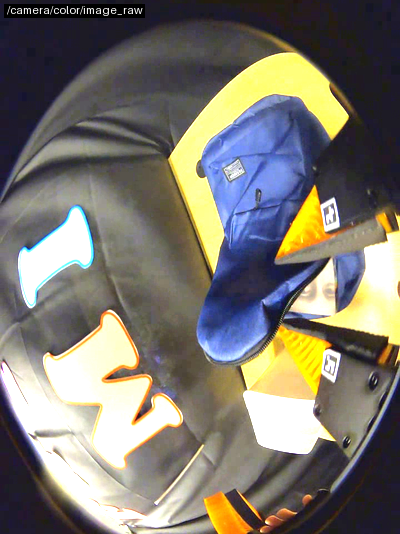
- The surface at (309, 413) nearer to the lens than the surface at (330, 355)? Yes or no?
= No
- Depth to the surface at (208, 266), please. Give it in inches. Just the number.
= 20.2
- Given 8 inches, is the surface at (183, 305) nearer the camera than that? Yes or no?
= No
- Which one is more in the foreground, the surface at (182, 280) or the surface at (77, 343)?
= surface at (77, 343)
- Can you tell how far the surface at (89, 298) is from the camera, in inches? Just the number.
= 11.2
